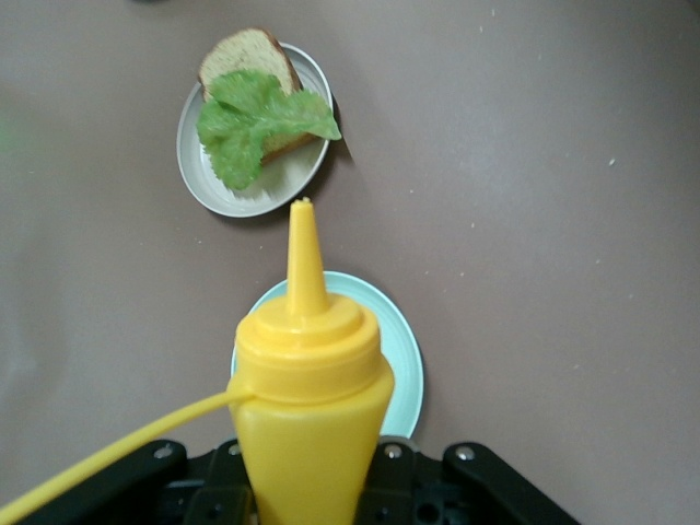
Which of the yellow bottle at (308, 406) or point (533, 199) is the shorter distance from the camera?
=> yellow bottle at (308, 406)
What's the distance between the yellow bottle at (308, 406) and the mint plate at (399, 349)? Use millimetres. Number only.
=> 303
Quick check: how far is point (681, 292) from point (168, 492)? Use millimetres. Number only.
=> 379
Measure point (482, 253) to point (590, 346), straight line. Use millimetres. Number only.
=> 116
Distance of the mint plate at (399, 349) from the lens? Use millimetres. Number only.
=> 390
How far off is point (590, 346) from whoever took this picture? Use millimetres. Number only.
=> 346
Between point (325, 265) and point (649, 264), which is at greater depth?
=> point (325, 265)
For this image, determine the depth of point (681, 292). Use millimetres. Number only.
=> 328
